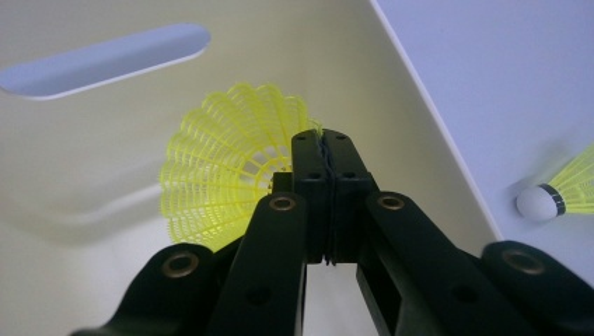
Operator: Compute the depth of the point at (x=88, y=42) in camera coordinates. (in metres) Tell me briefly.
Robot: About 0.114 metres.
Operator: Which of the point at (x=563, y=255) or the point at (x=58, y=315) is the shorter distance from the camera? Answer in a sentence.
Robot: It looks like the point at (x=58, y=315) is nearer.
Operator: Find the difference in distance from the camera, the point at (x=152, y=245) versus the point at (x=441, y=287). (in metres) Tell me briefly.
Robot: Roughly 0.152 metres farther from the camera.
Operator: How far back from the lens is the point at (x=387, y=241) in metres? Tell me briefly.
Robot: Roughly 0.066 metres from the viewpoint.
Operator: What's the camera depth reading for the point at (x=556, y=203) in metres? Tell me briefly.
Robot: About 0.226 metres.
